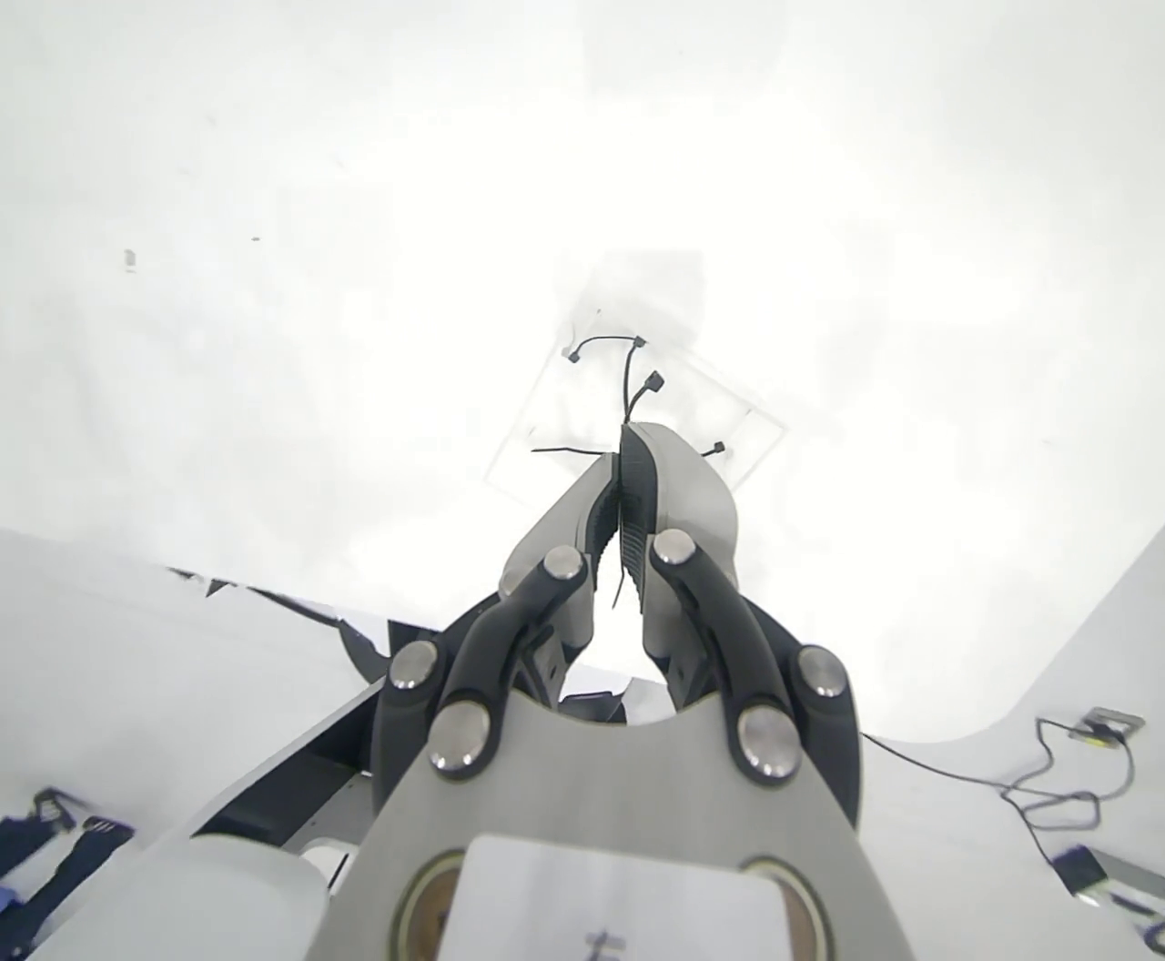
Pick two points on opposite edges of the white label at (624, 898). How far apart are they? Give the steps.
True span ≈ 3.7 cm
Edges: (454, 898), (782, 898)
Span in pixels = 782 - 454 = 328 px
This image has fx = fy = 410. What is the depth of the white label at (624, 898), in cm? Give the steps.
Distance = focal length * true span / span in pixels = 410 * 3.7 / 328 = 4.6 cm
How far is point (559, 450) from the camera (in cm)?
22.1
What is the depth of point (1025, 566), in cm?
21.0
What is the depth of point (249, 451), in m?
0.249
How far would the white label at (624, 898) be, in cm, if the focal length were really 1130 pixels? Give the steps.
Distance = focal length * true span / span in pixels = 1130 * 3.7 / 328 = 12.7 cm
